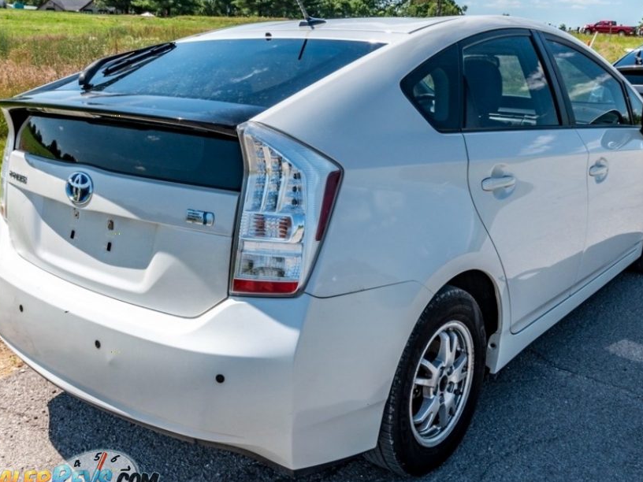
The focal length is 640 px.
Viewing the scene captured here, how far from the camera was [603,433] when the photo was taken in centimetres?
285

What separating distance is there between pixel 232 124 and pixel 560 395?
2186mm

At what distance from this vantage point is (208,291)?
6.49 ft

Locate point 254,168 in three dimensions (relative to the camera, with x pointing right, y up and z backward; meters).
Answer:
(-0.20, 0.22, -1.92)

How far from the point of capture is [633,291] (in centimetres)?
451

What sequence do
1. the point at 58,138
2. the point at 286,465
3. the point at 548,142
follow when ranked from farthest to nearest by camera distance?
the point at 548,142 → the point at 58,138 → the point at 286,465

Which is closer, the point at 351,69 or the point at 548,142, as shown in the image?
the point at 351,69

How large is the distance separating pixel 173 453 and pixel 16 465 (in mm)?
622

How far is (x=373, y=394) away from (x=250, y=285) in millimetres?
567

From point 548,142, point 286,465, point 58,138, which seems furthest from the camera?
point 548,142

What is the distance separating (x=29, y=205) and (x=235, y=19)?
1808 inches

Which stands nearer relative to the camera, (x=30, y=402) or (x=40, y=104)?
(x=40, y=104)

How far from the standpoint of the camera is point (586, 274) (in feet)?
11.7

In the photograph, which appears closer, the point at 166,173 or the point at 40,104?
the point at 166,173

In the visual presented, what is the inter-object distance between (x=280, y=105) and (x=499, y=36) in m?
1.39

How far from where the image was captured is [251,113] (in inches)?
79.4

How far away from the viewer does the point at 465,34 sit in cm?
272

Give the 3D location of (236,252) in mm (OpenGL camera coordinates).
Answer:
(-256, -34, -1935)

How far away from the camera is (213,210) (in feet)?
6.43

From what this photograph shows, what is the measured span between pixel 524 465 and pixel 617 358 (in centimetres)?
125

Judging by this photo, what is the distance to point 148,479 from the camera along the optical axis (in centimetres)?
255

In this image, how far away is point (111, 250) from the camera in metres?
2.20

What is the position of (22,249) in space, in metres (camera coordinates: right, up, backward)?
(-1.16, -0.03, -2.52)
